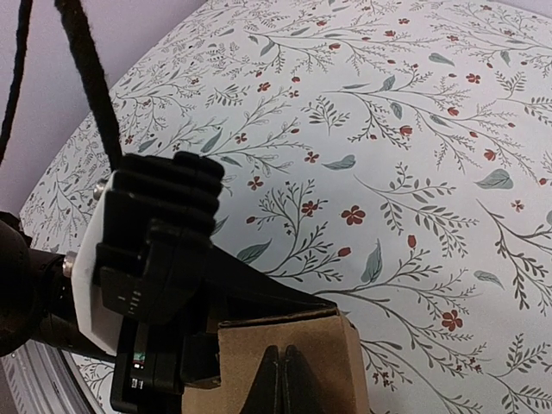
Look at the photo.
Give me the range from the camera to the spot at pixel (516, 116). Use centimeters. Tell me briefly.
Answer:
From the viewpoint of this photo, the spot at pixel (516, 116) is 20.2 cm away.
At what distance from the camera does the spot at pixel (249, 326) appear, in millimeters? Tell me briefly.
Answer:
From the lens, the spot at pixel (249, 326) is about 106 mm away.
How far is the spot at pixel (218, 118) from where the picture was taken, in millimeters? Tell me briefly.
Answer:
The spot at pixel (218, 118) has a depth from the camera of 327 mm.
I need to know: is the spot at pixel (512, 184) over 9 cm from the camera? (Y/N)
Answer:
Y
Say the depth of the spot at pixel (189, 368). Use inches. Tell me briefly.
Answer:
The distance between the lens and the spot at pixel (189, 368) is 3.9 in.
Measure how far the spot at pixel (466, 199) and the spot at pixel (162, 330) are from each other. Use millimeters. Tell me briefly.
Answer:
The distance from the spot at pixel (466, 199) to the spot at pixel (162, 330) is 214 mm.
